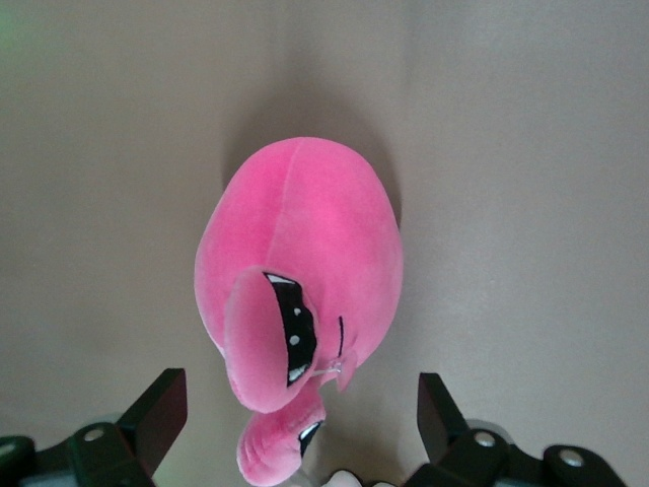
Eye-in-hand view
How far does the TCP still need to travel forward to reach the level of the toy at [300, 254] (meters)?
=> 0.043 m
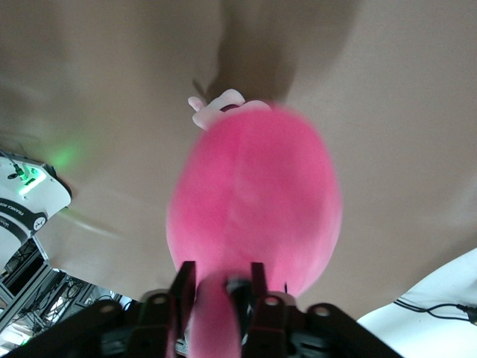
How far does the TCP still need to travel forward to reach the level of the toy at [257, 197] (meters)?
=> 0.023 m
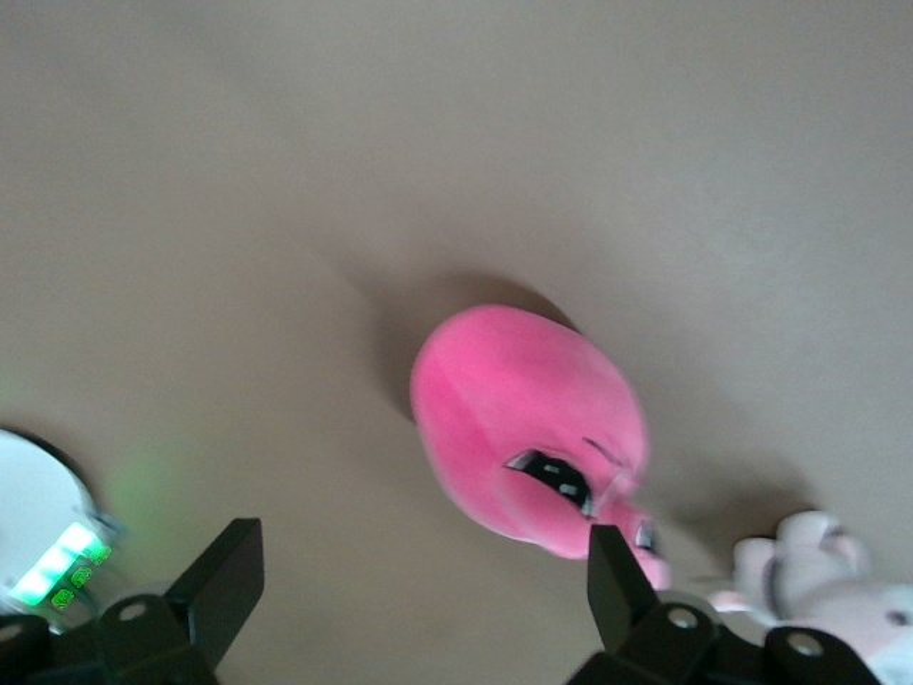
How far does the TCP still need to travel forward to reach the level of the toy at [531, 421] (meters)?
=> 0.151 m
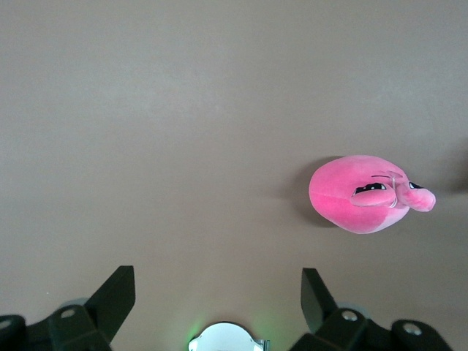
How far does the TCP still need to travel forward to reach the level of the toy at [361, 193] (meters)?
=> 0.272 m
